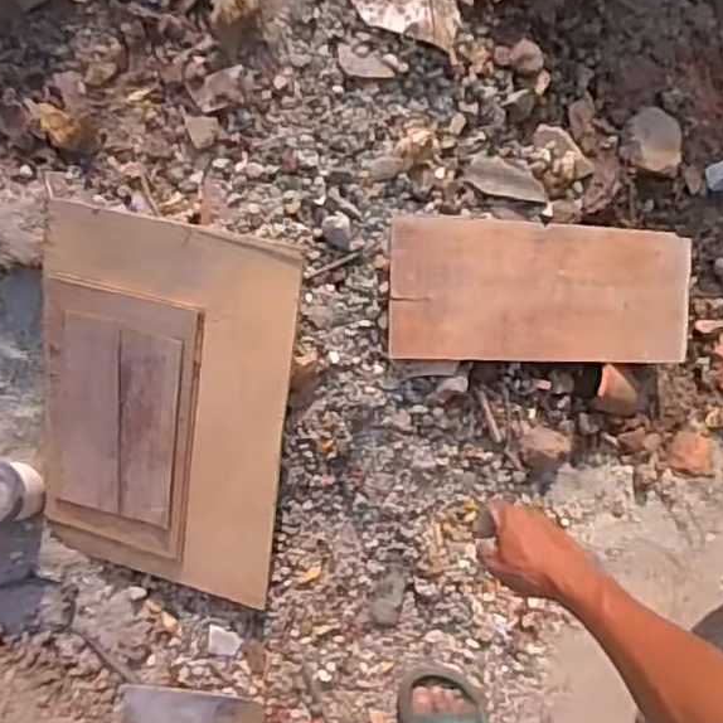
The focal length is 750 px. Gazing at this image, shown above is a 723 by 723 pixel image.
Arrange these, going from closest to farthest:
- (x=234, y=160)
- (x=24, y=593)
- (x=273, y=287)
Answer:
(x=273, y=287), (x=234, y=160), (x=24, y=593)

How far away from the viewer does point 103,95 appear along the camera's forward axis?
1.01m

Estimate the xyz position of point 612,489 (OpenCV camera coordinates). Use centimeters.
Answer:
(39.6, 20.5, 123.1)

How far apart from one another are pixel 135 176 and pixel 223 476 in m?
0.43

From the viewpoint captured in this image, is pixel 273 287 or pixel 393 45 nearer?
pixel 273 287

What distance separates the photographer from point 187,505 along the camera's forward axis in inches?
41.37

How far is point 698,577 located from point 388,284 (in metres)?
0.71

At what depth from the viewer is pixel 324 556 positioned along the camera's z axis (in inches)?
44.13

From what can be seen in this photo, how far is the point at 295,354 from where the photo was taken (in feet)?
3.38

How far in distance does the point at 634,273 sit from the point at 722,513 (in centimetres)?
43.3

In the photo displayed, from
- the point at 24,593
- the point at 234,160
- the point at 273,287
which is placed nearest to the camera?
the point at 273,287

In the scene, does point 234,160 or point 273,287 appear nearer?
point 273,287

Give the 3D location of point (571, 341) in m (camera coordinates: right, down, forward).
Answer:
(0.304, -0.028, 1.132)

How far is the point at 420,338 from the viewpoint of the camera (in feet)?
3.44

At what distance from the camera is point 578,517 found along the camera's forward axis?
121.1 cm

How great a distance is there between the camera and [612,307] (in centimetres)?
115.8

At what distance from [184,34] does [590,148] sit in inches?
24.89

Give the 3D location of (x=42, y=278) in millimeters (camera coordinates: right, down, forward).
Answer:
(-438, -112, 993)

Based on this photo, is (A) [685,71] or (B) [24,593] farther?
(A) [685,71]

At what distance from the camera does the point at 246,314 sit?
3.046ft

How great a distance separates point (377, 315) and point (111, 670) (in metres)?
0.70

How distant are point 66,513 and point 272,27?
767 mm

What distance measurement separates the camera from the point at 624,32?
1226 millimetres
